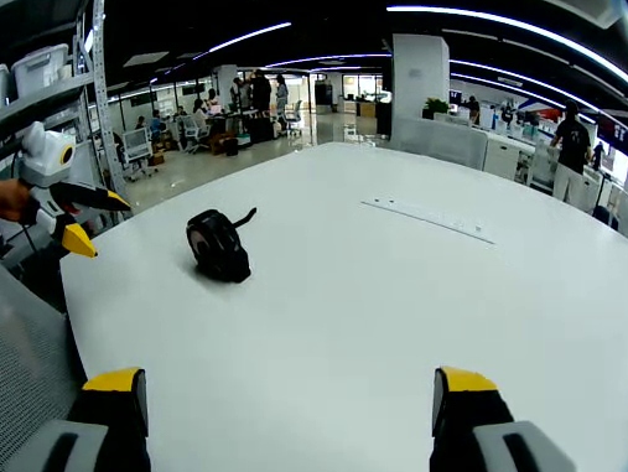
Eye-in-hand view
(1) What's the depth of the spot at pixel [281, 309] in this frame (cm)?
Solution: The spot at pixel [281, 309] sits about 30 centimeters away.
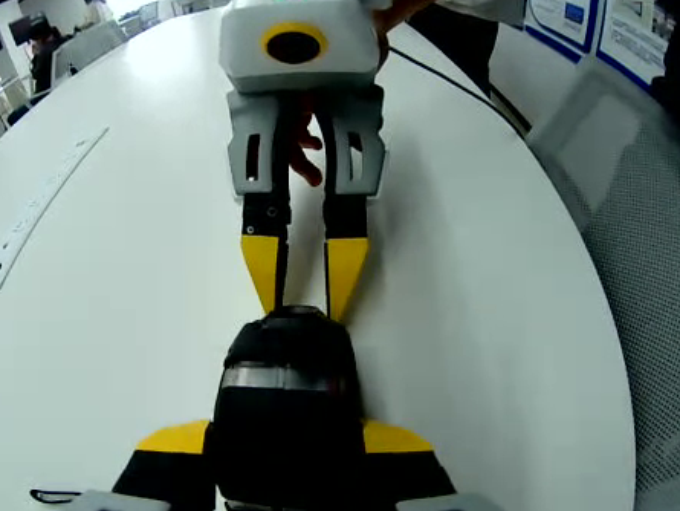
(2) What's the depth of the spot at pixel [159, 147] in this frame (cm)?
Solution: The spot at pixel [159, 147] sits about 31 centimeters away.
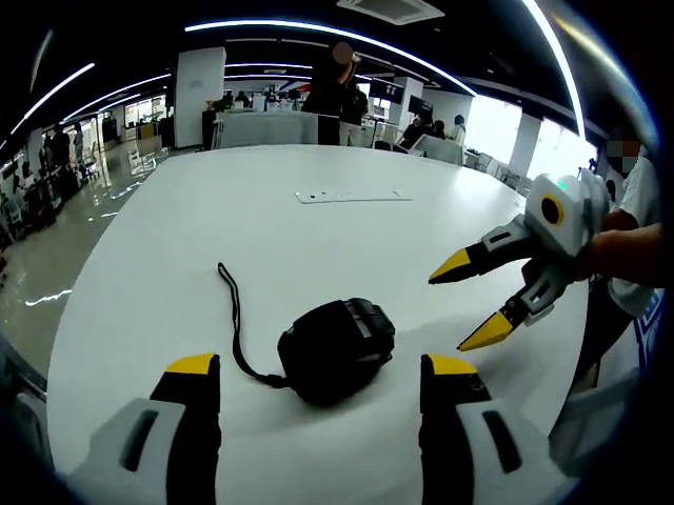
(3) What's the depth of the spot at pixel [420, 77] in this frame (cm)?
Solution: The spot at pixel [420, 77] sits about 434 centimeters away.
